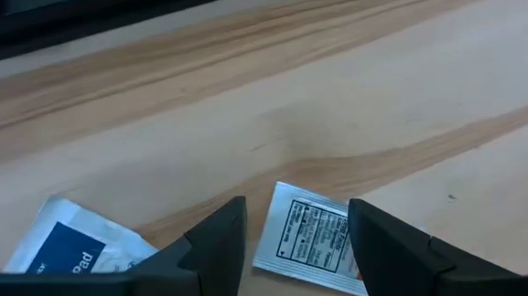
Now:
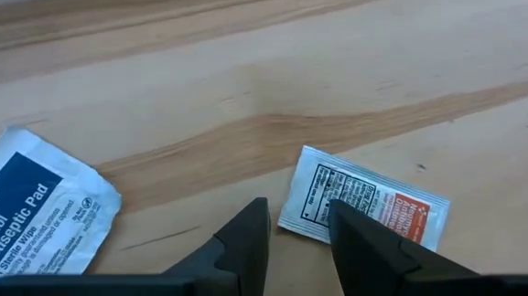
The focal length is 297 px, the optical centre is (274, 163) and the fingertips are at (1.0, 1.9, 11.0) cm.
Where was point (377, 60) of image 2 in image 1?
[401, 95]
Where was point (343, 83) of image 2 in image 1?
[370, 121]
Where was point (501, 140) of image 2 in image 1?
[526, 162]
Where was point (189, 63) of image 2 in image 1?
[217, 116]
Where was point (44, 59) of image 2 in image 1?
[75, 127]
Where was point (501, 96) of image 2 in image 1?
[525, 116]
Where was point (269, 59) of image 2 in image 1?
[295, 104]
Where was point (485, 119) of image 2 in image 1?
[509, 143]
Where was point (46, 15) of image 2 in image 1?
[74, 77]
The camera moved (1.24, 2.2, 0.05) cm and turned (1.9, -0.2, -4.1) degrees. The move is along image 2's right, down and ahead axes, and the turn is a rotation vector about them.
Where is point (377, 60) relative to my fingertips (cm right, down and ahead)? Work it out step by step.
In image 1: (401, 95)
Lens distortion: small
With the camera's turn undone = (401, 95) rotated by (-1.9, 0.2, 4.1) degrees = (406, 114)
Disparity in y = 114 - 60 = 54 px
Pixels from centre = 114 - 163 = -49 px
Depth = (focal length * move down - pixels from centre * move ahead) / disparity = (297 * 2.2 - (-49) * 0.05) / 54 = (653.4 - (-2.45)) / 54 = 655.85 / 54 = 12.1 cm
Right of the camera = (x - centre x) * depth / focal length = (377 - 274) * 12.1 / 297 = 4.2 cm
Down from the camera = (y - centre y) * depth / focal length = (60 - 163) * 12.1 / 297 = -4.2 cm
Offset = (right, down, depth) - fingertips = (4.2, -4.2, 12.1) - (1.0, 1.9, 11.0) = (3.2, -6.1, 1.1) cm
If I closed now, would that point be between the fingertips? no
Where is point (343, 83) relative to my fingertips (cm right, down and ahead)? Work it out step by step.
In image 1: (370, 121)
Lens distortion: small
With the camera's turn undone = (370, 121) rotated by (-1.9, 0.2, 4.1) degrees = (373, 138)
Disparity in y = 138 - 83 = 55 px
Pixels from centre = 138 - 163 = -25 px
Depth = (focal length * move down - pixels from centre * move ahead) / disparity = (297 * 2.2 - (-25) * 0.05) / 55 = (653.4 - (-1.25)) / 55 = 654.65 / 55 = 11.9 cm
Right of the camera = (x - centre x) * depth / focal length = (343 - 274) * 11.9 / 297 = 2.8 cm
Down from the camera = (y - centre y) * depth / focal length = (83 - 163) * 11.9 / 297 = -3.2 cm
Offset = (right, down, depth) - fingertips = (2.8, -3.2, 11.9) - (1.0, 1.9, 11.0) = (1.8, -5.1, 0.9) cm
If I closed now, would that point be between the fingertips? no
